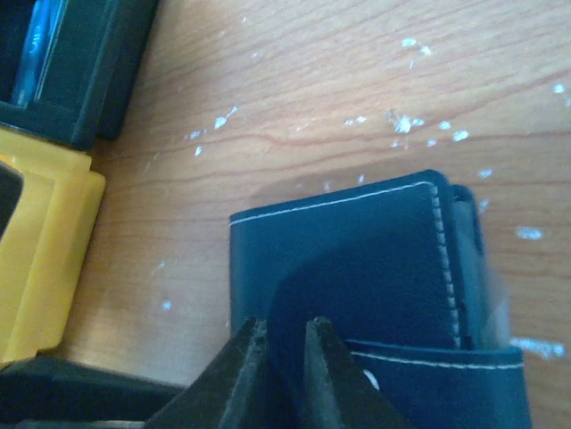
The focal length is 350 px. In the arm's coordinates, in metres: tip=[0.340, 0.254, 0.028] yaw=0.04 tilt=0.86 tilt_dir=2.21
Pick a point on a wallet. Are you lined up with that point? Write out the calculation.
Wallet: at (384, 258)
Where the gripper would land if lowered straight down: (295, 331)
Gap right in the image ~ 0.027 m
Gap up in the image ~ 0.019 m
Image right, in the arm's axes = (cos(yaw), sin(yaw)) = (cos(0.04), sin(0.04)) = (0.999, 0.040)
Image up, in the arm's axes = (-sin(yaw), cos(yaw)) = (-0.040, 0.999)
Move = gap right * image right + gap up * image up = 0.027 * (0.999, 0.040) + 0.019 * (-0.040, 0.999) = (0.026, 0.020) m
New position = tip + move = (0.340, 0.254) + (0.026, 0.020) = (0.366, 0.274) m
Length of the move = sqrt(0.026**2 + 0.020**2) = 0.033 m
Lined up (within 0.02 m)? 0.033 >= 0.02, so no
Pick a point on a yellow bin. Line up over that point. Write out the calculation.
Yellow bin: at (45, 241)
Where the gripper would land if lowered straight down: (295, 331)
Gap right in the image ~ -0.128 m
Gap up in the image ~ 0.033 m
Image right, in the arm's axes = (cos(yaw), sin(yaw)) = (cos(0.04), sin(0.04)) = (0.999, 0.040)
Image up, in the arm's axes = (-sin(yaw), cos(yaw)) = (-0.040, 0.999)
Move = gap right * image right + gap up * image up = -0.128 * (0.999, 0.040) + 0.033 * (-0.040, 0.999) = (-0.129, 0.028) m
New position = tip + move = (0.340, 0.254) + (-0.129, 0.028) = (0.211, 0.282) m
Length of the move = sqrt((-0.129)**2 + 0.028**2) = 0.132 m
Already lined up (within 0.02 m)? 0.132 >= 0.02, so no
